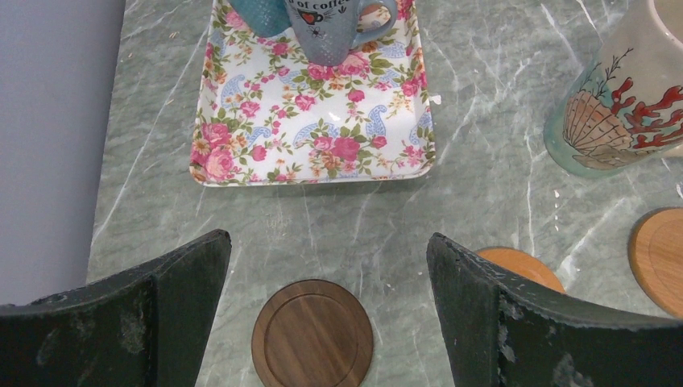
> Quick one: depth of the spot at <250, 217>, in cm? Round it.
That's 30 centimeters.
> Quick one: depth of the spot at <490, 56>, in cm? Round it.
That's 35 centimeters.
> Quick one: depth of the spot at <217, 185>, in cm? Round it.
That's 29 centimeters.
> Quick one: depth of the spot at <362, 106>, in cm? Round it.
That's 33 centimeters.
